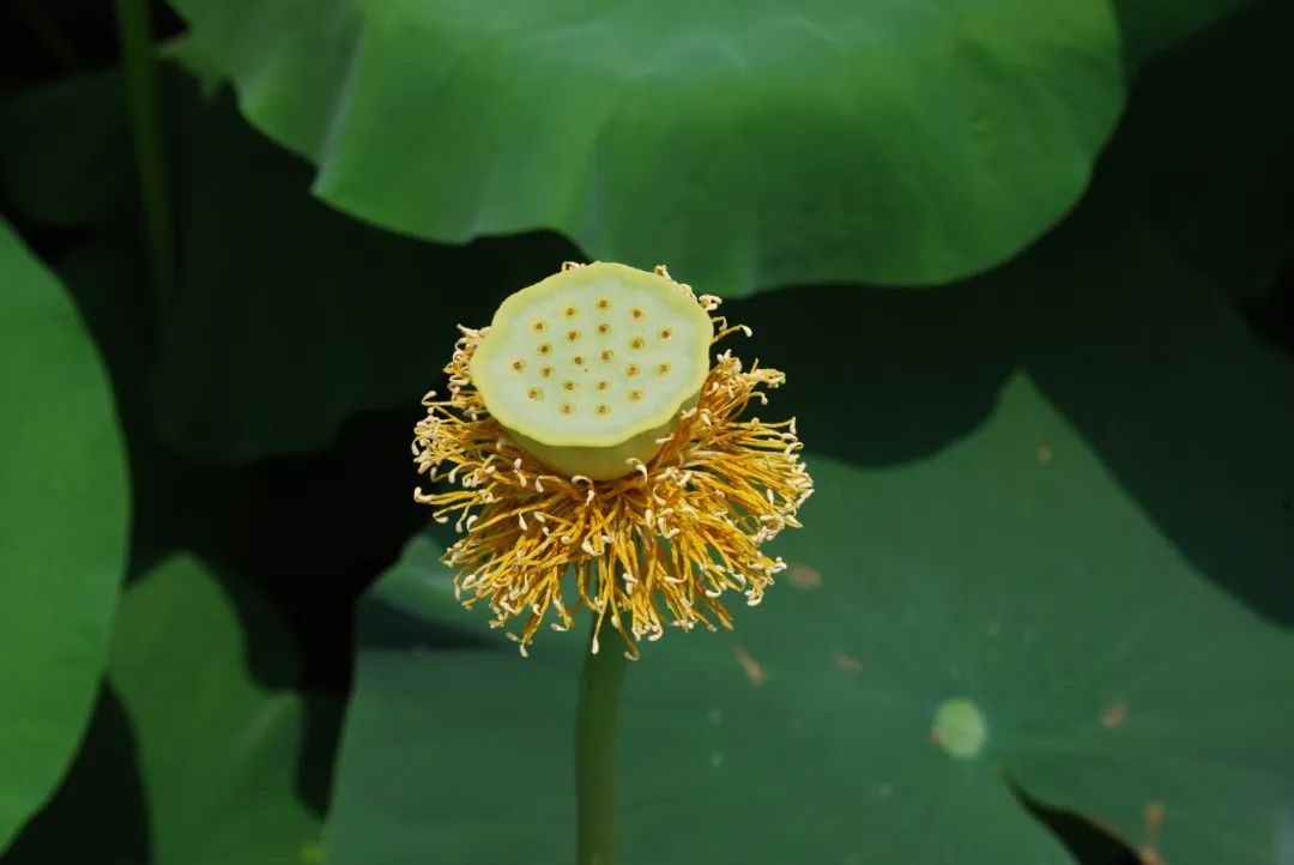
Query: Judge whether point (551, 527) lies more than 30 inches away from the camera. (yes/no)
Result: no
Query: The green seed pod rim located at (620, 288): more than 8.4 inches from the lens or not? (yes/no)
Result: yes
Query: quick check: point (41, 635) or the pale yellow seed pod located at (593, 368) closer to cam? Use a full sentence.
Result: Between point (41, 635) and the pale yellow seed pod located at (593, 368), the one that comes first in depth is the pale yellow seed pod located at (593, 368).
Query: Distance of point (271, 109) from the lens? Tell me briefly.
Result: The depth of point (271, 109) is 30.1 inches.
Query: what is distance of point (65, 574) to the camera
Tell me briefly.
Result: Point (65, 574) has a depth from the camera of 28.7 inches.
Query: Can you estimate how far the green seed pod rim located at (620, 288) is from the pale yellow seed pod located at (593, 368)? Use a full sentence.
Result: The segment joining the pale yellow seed pod located at (593, 368) and the green seed pod rim located at (620, 288) has a length of 1.0 inches.
